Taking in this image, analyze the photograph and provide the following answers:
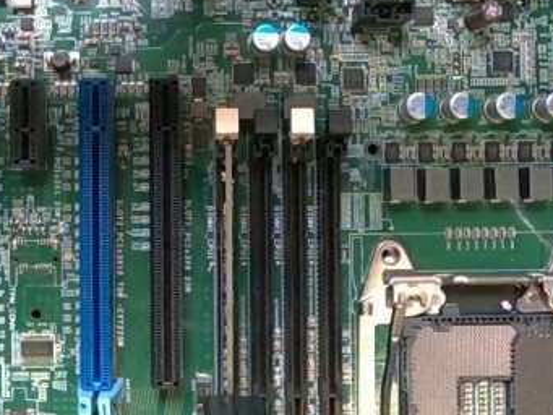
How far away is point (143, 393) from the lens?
191mm

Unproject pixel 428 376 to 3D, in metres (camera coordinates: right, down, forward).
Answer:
(0.045, 0.051, 0.201)

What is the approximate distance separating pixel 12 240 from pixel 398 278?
0.116 m

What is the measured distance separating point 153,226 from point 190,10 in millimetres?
66

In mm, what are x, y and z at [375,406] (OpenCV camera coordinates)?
(29, 59, 199)

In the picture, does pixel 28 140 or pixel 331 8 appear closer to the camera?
pixel 28 140

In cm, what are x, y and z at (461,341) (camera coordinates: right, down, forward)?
(5.5, 4.0, 20.2)

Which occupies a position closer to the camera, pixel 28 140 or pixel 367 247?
pixel 28 140

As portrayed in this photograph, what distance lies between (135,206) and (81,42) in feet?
0.172

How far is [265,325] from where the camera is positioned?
19.3cm

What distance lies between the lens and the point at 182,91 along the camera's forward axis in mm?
191

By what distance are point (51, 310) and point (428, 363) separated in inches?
4.51

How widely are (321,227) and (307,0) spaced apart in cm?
6.9

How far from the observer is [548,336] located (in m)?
0.206

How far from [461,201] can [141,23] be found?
0.111 meters

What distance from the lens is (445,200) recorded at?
0.643ft

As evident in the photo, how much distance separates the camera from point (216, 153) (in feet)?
0.617

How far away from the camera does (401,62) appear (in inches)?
7.86

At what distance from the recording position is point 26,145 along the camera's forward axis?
17.6 centimetres

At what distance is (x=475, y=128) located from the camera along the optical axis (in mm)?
203
